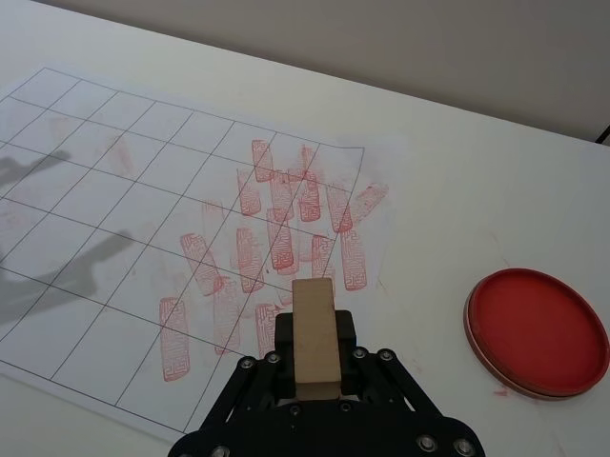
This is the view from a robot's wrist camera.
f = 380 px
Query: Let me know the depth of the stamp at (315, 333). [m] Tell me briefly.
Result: Somewhere near 0.148 meters.
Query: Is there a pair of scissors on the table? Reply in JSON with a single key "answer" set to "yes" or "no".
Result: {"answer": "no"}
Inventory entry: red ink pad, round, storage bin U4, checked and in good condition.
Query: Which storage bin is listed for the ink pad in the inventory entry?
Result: The ink pad is listed in storage bin U4.
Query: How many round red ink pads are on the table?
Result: There is one round red ink pad on the table.
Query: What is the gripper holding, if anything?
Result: The gripper is holding a tan rectangular block.
